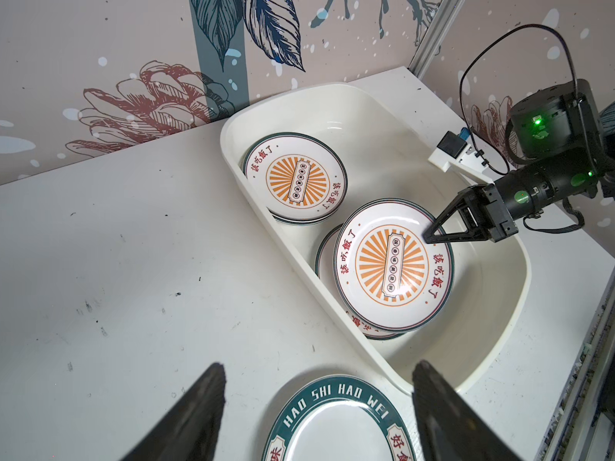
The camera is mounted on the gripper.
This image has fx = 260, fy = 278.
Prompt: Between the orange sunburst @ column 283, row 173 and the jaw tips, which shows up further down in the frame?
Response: The jaw tips

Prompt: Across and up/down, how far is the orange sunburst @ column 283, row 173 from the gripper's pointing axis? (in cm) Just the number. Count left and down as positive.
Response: [5.6, 4.1]

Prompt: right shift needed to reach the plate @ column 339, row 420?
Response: Yes

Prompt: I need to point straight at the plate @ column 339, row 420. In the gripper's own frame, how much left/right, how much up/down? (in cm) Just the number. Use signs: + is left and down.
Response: [-2.8, 25.5]

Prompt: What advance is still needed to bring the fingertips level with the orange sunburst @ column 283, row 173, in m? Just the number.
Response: 0.382

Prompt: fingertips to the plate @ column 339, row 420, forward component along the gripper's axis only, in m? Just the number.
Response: 0.123

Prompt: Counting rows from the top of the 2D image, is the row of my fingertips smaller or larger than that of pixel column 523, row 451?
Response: Smaller

